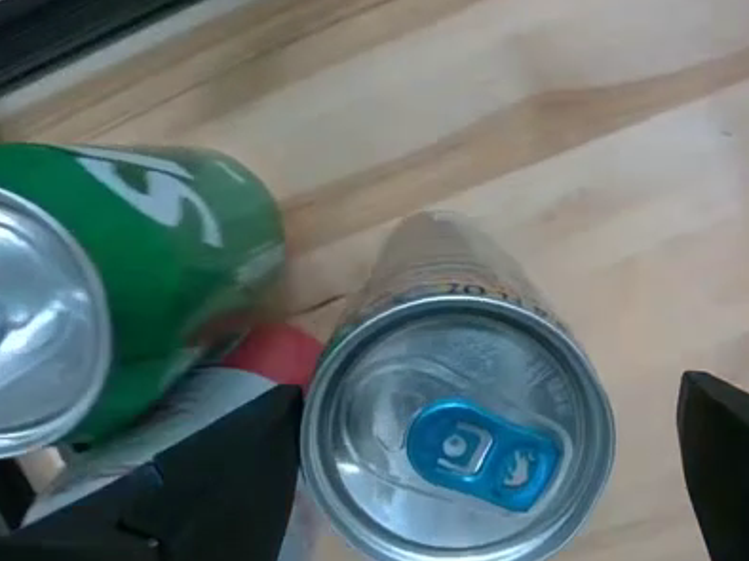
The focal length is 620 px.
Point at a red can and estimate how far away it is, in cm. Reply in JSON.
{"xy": [274, 354], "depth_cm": 19.4}
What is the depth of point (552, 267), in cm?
22.6
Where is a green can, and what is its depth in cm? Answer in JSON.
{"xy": [8, 301], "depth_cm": 11.0}
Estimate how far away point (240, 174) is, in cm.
20.5
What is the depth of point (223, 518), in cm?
7.1
